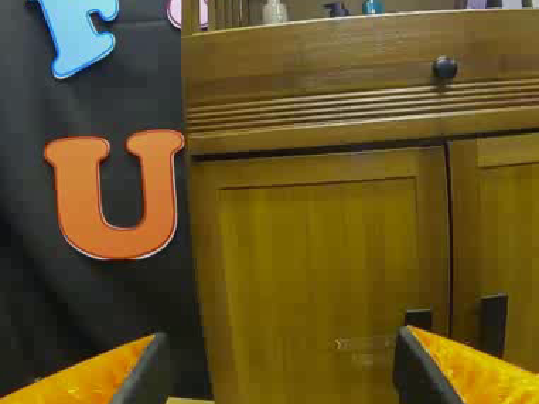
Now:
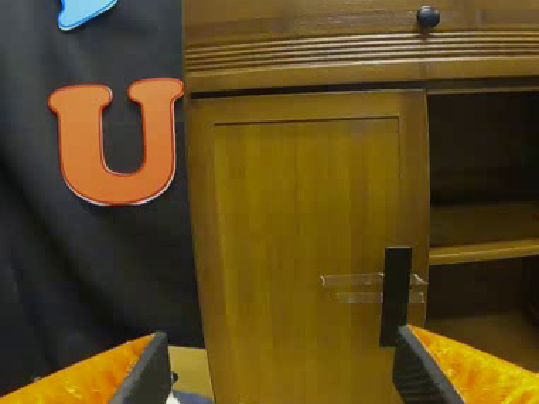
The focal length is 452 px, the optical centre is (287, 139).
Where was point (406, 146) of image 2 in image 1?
[424, 206]
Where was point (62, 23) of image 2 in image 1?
[57, 71]
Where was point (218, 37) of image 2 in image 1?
[223, 95]
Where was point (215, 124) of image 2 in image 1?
[221, 187]
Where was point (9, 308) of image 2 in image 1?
[8, 361]
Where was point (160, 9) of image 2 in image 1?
[158, 58]
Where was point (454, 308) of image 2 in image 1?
hidden
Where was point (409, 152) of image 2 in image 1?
[427, 211]
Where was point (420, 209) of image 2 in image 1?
[440, 271]
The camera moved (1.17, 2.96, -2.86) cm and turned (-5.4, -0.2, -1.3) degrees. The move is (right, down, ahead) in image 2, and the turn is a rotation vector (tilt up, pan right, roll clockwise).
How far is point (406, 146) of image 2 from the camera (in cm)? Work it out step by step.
Same point in image 1: (424, 206)
Lens distortion: too large to triangulate
Depth ≈ 48.1 cm
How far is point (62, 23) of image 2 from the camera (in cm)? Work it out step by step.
Same point in image 1: (57, 71)
Lens distortion: too large to triangulate
Depth ≈ 89.6 cm
